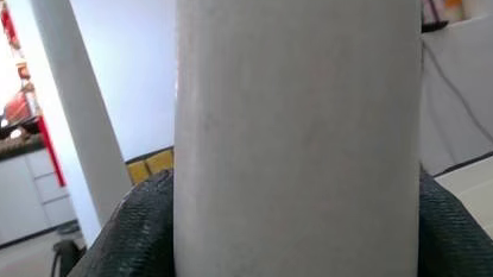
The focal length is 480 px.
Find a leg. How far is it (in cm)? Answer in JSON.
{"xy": [297, 134], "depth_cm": 5.5}
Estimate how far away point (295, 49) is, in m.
0.054
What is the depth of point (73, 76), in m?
0.443
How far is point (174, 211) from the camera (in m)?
0.071
